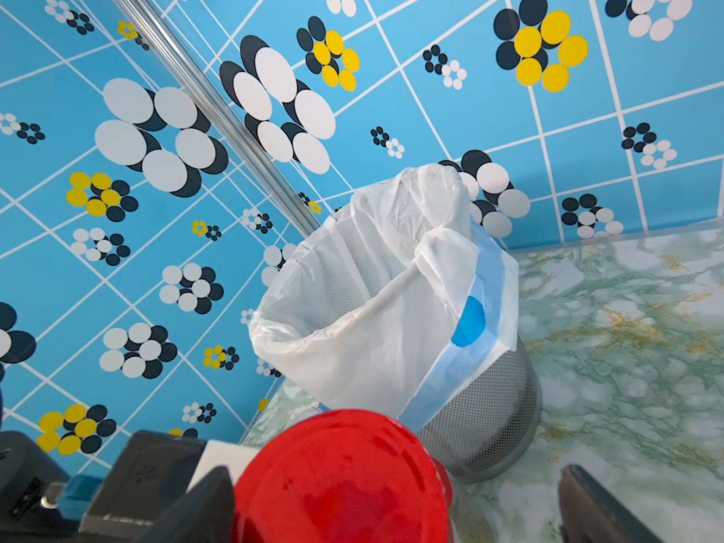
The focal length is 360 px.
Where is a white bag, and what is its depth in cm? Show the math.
Position in the image: (385, 316)
Edge pixels: (300, 386), (482, 230)
Size in pixels = √((482 - 300)² + (386 - 230)²) = 240 px
Actual size ≈ 18.5 cm
Distance from the camera = focal length · actual size / size in pixels = 360 · 18.5 / 240 = 27.8 cm
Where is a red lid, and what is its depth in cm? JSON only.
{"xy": [342, 542], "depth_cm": 9.1}
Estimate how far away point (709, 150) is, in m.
0.445
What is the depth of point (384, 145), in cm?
67.5
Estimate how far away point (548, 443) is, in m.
0.395
